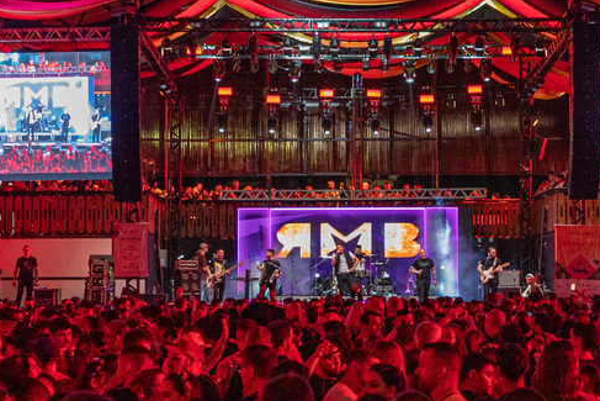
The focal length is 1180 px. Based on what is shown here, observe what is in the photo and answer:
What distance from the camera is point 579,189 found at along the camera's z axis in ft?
59.0

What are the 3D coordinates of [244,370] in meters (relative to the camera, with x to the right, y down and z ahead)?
(-0.30, 0.93, 6.54)

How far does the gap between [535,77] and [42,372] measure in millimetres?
17906

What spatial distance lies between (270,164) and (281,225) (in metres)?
4.48

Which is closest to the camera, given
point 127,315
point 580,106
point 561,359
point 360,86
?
point 561,359

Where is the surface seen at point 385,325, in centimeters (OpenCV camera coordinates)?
(73, 106, 1016)

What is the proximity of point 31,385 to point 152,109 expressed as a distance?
2597cm

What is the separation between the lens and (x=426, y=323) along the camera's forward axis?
787cm

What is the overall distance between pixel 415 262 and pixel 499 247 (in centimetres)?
594

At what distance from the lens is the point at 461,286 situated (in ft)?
87.6

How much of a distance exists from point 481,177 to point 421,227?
5.77 metres

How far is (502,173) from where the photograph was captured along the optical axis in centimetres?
3124

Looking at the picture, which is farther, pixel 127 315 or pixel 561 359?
pixel 127 315

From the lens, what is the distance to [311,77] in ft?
106

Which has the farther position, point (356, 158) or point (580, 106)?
point (356, 158)

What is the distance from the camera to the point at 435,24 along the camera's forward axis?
19.8 metres

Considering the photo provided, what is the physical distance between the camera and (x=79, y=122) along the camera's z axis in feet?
59.5

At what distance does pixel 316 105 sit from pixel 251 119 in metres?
1.85

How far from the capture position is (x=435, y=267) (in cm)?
2665

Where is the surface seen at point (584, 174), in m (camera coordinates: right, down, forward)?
(4.33, -0.40, 17.84)

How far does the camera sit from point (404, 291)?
26.5m

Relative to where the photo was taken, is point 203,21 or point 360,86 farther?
point 360,86

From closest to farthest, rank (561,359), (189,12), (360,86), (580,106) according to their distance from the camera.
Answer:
(561,359)
(580,106)
(189,12)
(360,86)
